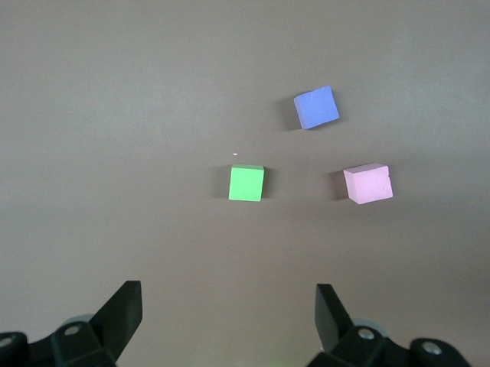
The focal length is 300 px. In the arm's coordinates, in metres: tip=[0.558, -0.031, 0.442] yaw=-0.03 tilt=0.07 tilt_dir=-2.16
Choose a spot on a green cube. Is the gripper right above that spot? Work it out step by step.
Green cube: pixel (247, 177)
Going straight down, the gripper lands at: (250, 188)
Gap right in the picture: about -0.004 m
Gap up in the picture: about 0.021 m
Picture right, in the arm's axes = (cos(yaw), sin(yaw)) = (cos(-0.03), sin(-0.03)) = (1.000, -0.030)
Picture up, in the arm's axes = (-sin(yaw), cos(yaw)) = (0.030, 1.000)
Move = gap right * picture right + gap up * picture up = -0.004 * (1.000, -0.030) + 0.021 * (0.030, 1.000) = (-0.003, 0.021) m
Target = tip + move = (0.558, -0.031) + (-0.003, 0.021) = (0.555, -0.010) m
Distance to move = sqrt((-0.003)^2 + 0.021^2) = 0.021 m
Lined up (within 0.02 m)? 0.021 >= 0.02, so no
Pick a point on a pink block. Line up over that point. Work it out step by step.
Pink block: pixel (368, 181)
Going straight down, the gripper lands at: (250, 188)
Gap right in the picture: about 0.215 m
Gap up in the picture: about 0.011 m
Picture right, in the arm's axes = (cos(yaw), sin(yaw)) = (cos(-0.03), sin(-0.03)) = (1.000, -0.030)
Picture up, in the arm's axes = (-sin(yaw), cos(yaw)) = (0.030, 1.000)
Move = gap right * picture right + gap up * picture up = 0.215 * (1.000, -0.030) + 0.011 * (0.030, 1.000) = (0.215, 0.005) m
Target = tip + move = (0.558, -0.031) + (0.215, 0.005) = (0.773, -0.026) m
Distance to move = sqrt(0.215^2 + 0.005^2) = 0.215 m
Lined up to begin with (within 0.02 m)? 0.215 >= 0.02, so no
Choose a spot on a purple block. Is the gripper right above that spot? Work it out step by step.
Purple block: pixel (315, 105)
Going straight down, the gripper lands at: (250, 188)
Gap right in the picture: about 0.118 m
Gap up in the picture: about 0.148 m
Picture right, in the arm's axes = (cos(yaw), sin(yaw)) = (cos(-0.03), sin(-0.03)) = (1.000, -0.030)
Picture up, in the arm's axes = (-sin(yaw), cos(yaw)) = (0.030, 1.000)
Move = gap right * picture right + gap up * picture up = 0.118 * (1.000, -0.030) + 0.148 * (0.030, 1.000) = (0.122, 0.144) m
Target = tip + move = (0.558, -0.031) + (0.122, 0.144) = (0.680, 0.113) m
Distance to move = sqrt(0.122^2 + 0.144^2) = 0.189 m
Lined up (within 0.02 m)? 0.189 >= 0.02, so no
